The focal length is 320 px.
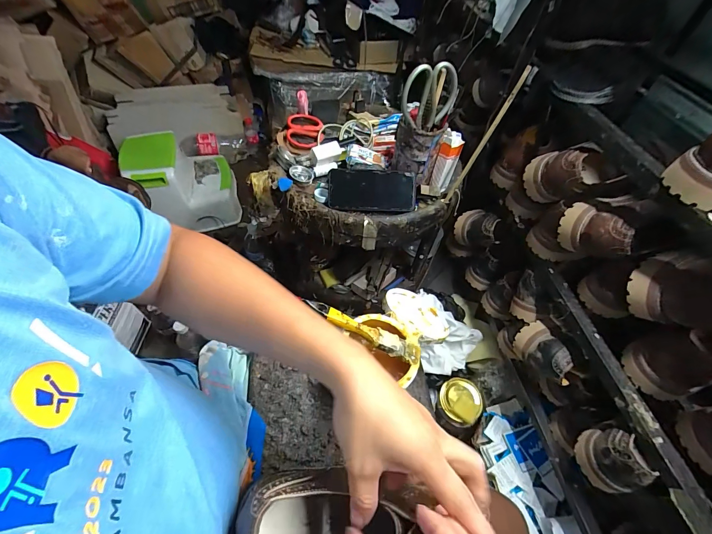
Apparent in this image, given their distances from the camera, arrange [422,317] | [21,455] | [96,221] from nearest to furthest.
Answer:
1. [21,455]
2. [96,221]
3. [422,317]

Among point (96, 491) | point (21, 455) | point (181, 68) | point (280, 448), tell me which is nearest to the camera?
point (21, 455)

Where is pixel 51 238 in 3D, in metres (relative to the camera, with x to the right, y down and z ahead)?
(-0.197, -0.019, 0.207)

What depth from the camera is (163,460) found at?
0.787 feet

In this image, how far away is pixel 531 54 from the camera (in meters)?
0.584

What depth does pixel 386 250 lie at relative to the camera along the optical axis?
32.23 inches

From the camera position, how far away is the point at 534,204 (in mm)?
618

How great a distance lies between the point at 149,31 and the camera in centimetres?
114.2

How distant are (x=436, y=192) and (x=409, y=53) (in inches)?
29.56

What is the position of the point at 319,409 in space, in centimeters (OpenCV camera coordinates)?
(-4.7, 18.6, 41.8)

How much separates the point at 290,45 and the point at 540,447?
153.5cm

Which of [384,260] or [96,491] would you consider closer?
[96,491]

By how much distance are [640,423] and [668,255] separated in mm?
234

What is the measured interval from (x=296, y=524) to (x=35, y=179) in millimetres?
349

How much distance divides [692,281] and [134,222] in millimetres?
605

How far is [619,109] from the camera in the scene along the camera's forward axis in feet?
2.166

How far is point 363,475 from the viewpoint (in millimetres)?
242

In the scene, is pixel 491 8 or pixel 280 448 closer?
pixel 280 448

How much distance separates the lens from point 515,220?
65.9 centimetres

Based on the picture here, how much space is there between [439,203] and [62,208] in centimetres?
52.8

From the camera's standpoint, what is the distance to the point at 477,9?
0.711 m

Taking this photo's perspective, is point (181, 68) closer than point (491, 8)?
No

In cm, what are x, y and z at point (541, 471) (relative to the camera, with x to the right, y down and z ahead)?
(39.9, 44.1, 69.1)
